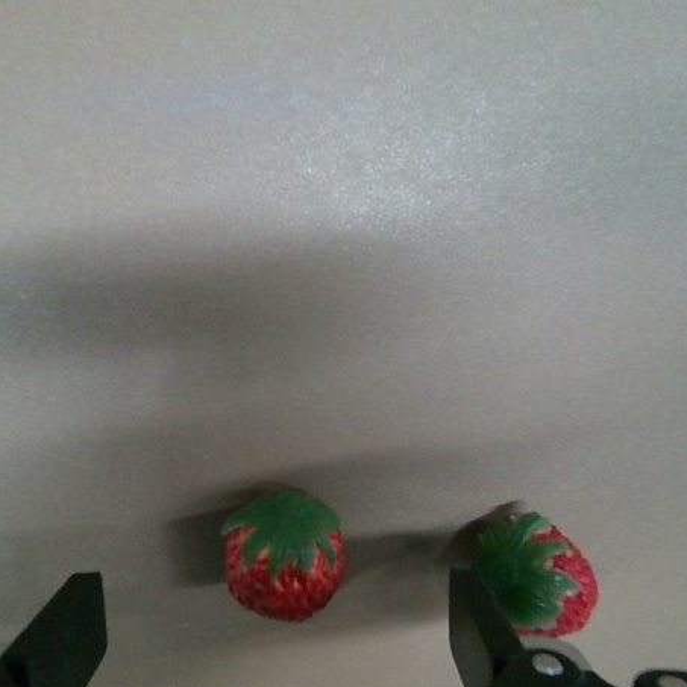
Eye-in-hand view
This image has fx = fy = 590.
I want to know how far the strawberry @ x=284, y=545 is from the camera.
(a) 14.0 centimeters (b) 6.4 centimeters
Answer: a
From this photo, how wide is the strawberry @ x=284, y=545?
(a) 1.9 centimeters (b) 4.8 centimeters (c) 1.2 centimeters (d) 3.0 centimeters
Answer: d
